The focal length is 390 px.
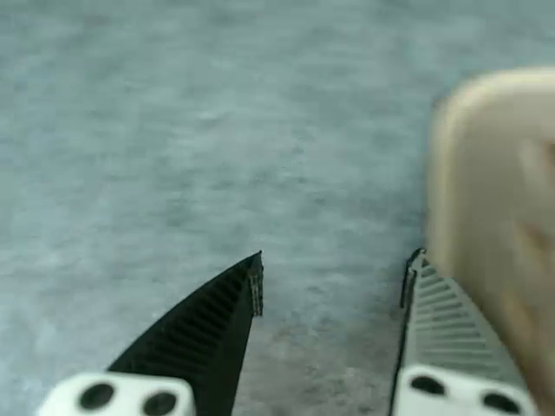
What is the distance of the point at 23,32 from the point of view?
4.34 inches

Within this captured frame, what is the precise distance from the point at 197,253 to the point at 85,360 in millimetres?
63

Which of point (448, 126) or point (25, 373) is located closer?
point (448, 126)

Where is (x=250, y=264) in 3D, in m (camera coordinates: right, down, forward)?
(-0.008, 0.018, 0.121)

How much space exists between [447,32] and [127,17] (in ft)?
0.29

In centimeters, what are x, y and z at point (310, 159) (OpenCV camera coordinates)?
(1.1, -1.4, 11.9)

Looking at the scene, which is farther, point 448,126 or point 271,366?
point 271,366

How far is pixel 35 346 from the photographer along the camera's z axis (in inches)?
5.70

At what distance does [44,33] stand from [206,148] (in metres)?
0.06

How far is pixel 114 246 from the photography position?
13.1 cm

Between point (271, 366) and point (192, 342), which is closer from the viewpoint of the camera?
point (192, 342)

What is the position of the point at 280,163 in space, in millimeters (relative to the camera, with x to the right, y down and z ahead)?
(2, -13, 120)

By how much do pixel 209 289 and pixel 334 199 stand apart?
4.7 centimetres

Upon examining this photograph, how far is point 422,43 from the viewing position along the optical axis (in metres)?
0.11

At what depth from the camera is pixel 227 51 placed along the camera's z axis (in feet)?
0.36

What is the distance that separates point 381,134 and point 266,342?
8.3 cm

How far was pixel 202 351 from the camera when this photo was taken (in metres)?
0.09

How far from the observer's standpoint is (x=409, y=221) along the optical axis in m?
0.12

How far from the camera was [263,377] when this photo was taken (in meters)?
0.15

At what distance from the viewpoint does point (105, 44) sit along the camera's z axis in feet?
0.36

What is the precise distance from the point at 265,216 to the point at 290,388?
7.0 cm
